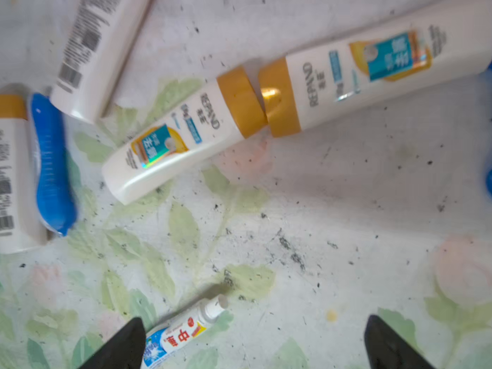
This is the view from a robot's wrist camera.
[INFO] max dimension of the lid at pixel [237, 89] (meters): 0.039
[INFO] distance from camera to the lid at pixel [237, 89] (meters): 0.146
[INFO] width of the lid at pixel [237, 89] (meters): 0.018
